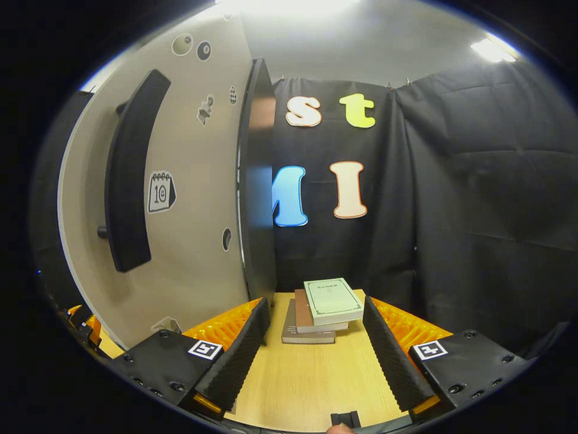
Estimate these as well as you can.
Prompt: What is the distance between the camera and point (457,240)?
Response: ~20.1 inches

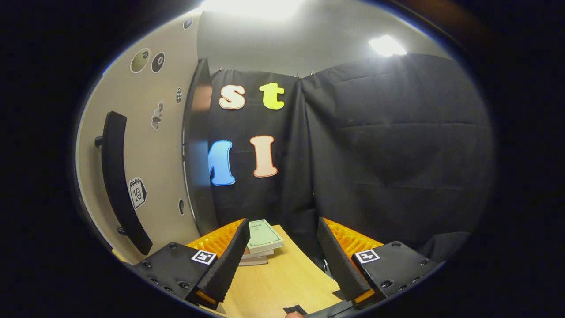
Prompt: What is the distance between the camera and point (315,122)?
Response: ~34.4 inches

